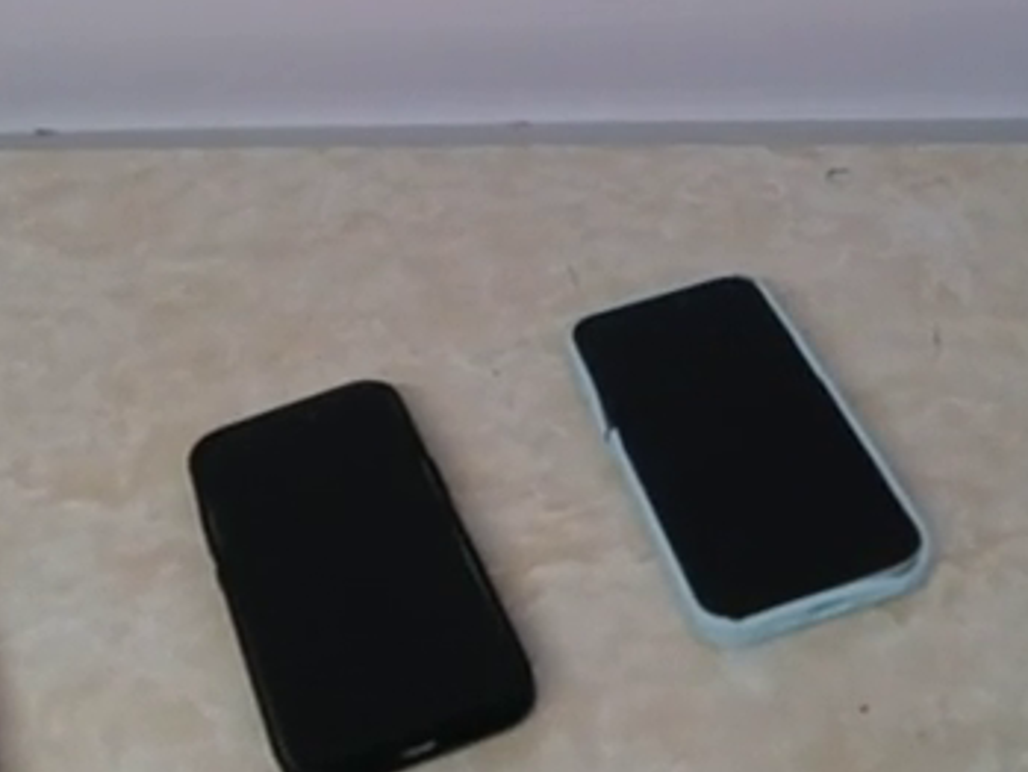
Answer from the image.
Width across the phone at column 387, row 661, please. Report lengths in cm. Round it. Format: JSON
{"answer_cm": 8}
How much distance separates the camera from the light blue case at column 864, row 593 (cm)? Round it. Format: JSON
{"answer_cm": 42}
